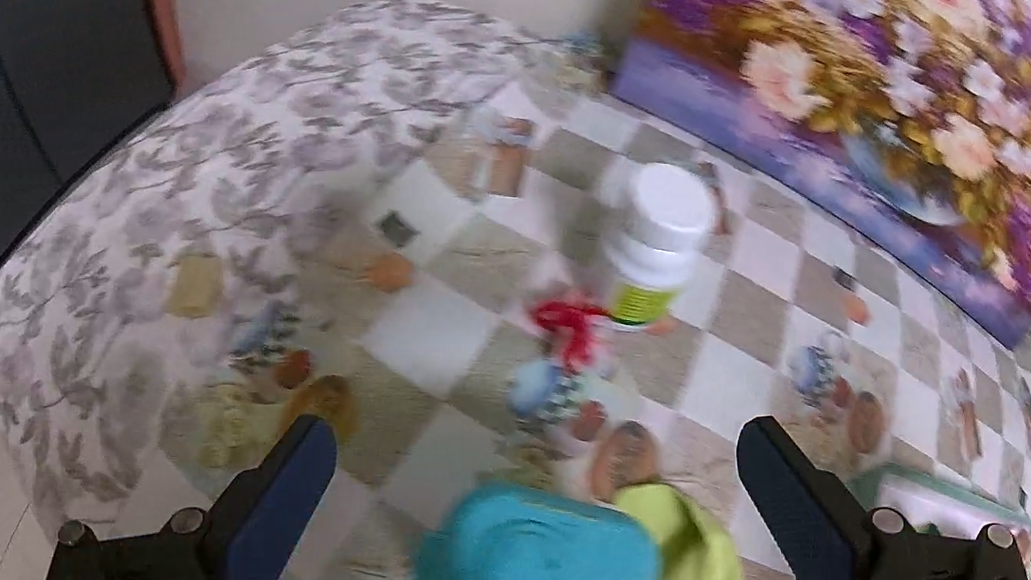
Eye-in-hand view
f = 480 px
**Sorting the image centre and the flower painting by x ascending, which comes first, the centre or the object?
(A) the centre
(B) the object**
A

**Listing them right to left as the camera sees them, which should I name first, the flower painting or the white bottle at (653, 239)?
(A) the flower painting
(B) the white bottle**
A

